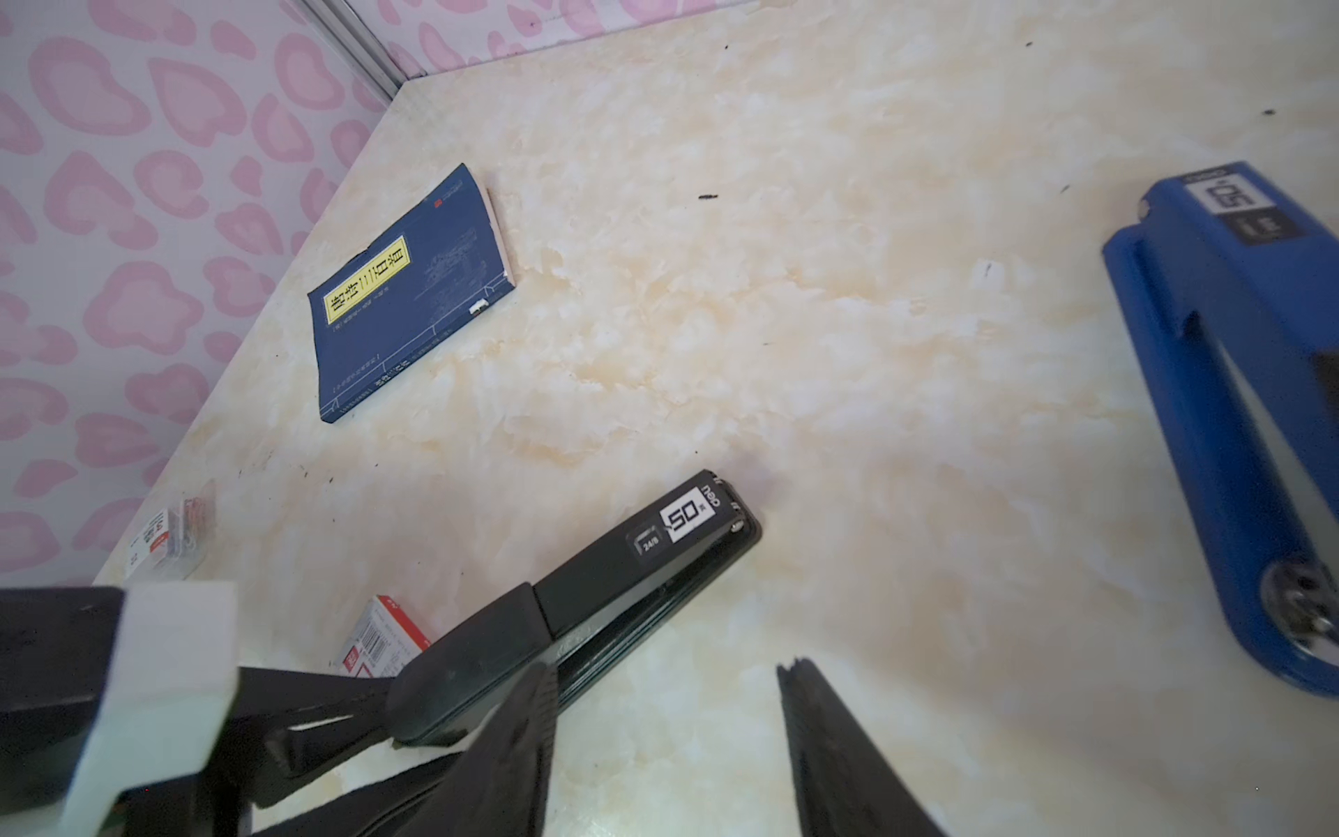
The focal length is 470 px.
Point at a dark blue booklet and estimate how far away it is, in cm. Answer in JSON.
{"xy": [429, 274], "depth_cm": 37.1}
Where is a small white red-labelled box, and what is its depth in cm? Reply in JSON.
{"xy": [388, 640], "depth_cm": 25.4}
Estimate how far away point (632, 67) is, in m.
0.38
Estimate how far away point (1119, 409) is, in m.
0.17
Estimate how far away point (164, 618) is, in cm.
10.3
